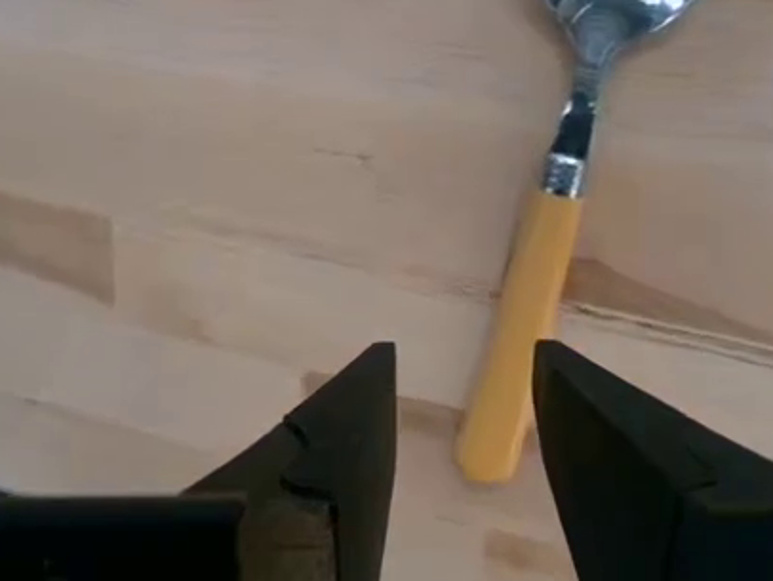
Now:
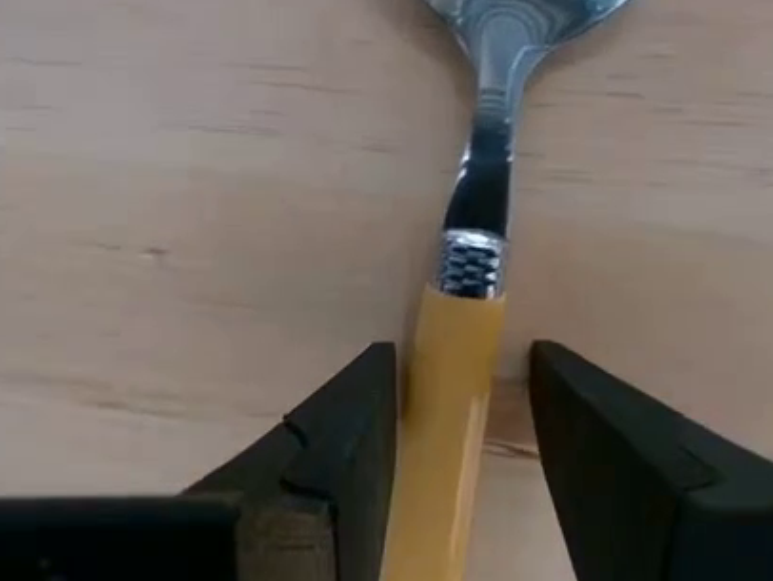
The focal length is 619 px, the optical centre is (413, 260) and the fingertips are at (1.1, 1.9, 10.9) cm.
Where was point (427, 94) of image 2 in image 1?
[546, 67]
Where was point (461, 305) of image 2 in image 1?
[554, 200]
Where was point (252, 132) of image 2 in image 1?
[427, 83]
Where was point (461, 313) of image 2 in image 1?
[553, 206]
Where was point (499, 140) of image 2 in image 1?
[585, 98]
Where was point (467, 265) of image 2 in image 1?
[560, 175]
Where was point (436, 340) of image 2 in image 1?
[535, 223]
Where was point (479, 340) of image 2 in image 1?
[564, 225]
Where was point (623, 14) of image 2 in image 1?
[675, 24]
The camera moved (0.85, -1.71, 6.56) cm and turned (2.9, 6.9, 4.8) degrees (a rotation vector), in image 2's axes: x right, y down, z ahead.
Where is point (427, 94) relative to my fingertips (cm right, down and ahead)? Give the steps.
In image 1: (546, 67)
Lens distortion: small
With the camera's turn undone = (546, 67) rotated by (-2.9, -6.9, -4.8) degrees = (454, 97)
Parallax in x = 454 − 427 = 27 px
Pixels from centre = 454 − 413 = 41 px
Depth = (focal length × move right − pixels from centre × move ahead) ÷ parallax = (619 × 0.85 − 41 × 6.56) ÷ 27 = (526.15 − 268.96) ÷ 27 = 257.19 ÷ 27 = 9.5 cm
Right of the camera = (x − centre x) × depth ÷ focal length = (427 − 413) × 9.5 ÷ 619 = 0.2 cm
Down from the camera = (y − centre y) × depth ÷ focal length = (94 − 260) × 9.5 ÷ 619 = -2.5 cm
From the fingertips = (right, down, depth) − fingertips = (0.2, -2.5, 9.5) − (1.1, 1.9, 10.9) = (-0.9, -4.4, -1.4) cm
Would closing now pinch that exact spot? no
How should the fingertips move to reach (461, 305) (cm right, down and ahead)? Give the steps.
In image 1: (554, 200)
Lens distortion: small
With the camera's turn undone = (554, 200) rotated by (-2.9, -6.9, -4.8) degrees = (473, 224)
Parallax in y = 224 − 305 = -81 px
Pixels from centre = 224 − 260 = -36 px
Depth = (focal length × move down − pixels from centre × move ahead) ÷ parallax = (619 × (-1.71) − (-36) × 6.56) ÷ (-81) = (-1058.49 − (-236.16)) ÷ (-81) = -822.33 ÷ (-81) = 10.2 cm
Right of the camera = (x − centre x) × depth ÷ focal length = (461 − 413) × 10.2 ÷ 619 = 0.8 cm
Down from the camera = (y − centre y) × depth ÷ focal length = (305 − 260) × 10.2 ÷ 619 = 0.7 cm
From the fingertips = (right, down, depth) − fingertips = (0.8, 0.7, 10.2) − (1.1, 1.9, 10.9) = (-0.3, -1.2, -0.7) cm
Would closing now pinch that exact spot? maybe
